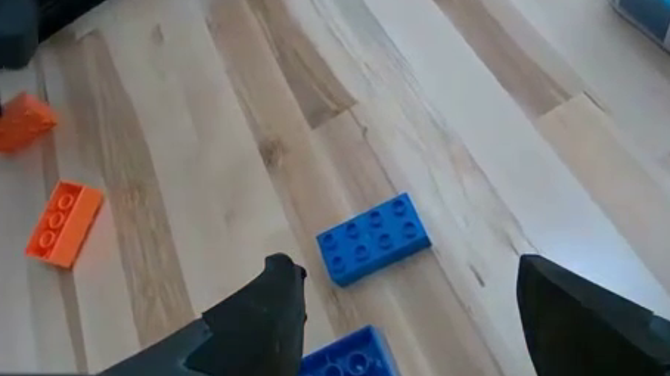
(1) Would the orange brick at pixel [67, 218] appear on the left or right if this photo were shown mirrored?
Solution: right
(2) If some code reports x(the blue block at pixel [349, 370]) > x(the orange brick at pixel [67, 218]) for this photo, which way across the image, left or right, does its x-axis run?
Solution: right
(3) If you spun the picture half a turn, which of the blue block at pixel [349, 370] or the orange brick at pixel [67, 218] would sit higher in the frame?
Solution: the blue block
